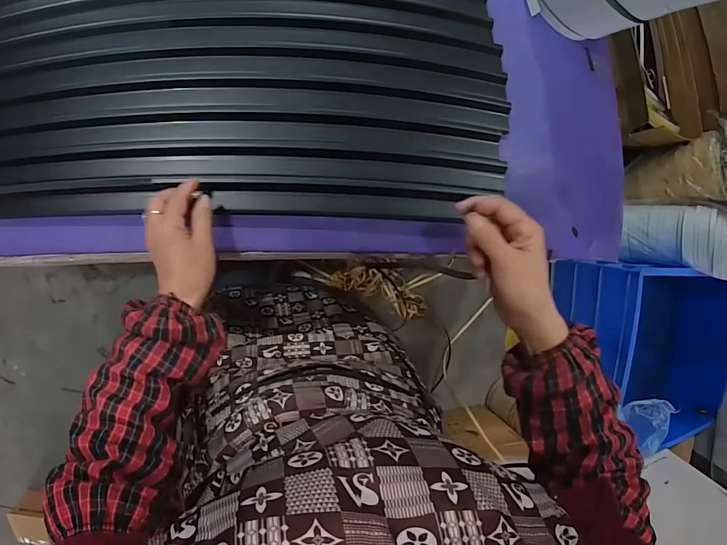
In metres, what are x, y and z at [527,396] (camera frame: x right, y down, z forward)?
(0.144, 0.101, 0.340)

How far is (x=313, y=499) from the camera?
198 millimetres

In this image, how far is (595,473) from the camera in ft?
0.990

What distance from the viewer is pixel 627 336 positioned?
1.043m

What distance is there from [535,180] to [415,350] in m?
0.868

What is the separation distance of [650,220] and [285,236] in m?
1.270

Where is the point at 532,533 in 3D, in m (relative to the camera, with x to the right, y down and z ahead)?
(0.105, 0.142, 0.201)

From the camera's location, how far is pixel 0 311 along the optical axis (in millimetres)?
997

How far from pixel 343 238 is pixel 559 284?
110.6cm

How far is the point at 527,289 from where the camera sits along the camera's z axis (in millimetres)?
327

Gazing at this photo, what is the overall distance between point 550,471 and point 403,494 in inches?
7.79

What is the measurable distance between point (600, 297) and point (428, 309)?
551 mm

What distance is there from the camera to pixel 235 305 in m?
0.715

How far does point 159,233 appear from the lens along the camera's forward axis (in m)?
0.354

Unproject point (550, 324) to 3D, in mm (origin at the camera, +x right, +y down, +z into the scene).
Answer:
(154, 40, 327)

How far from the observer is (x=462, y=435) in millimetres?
1210

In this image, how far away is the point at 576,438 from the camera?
313 mm
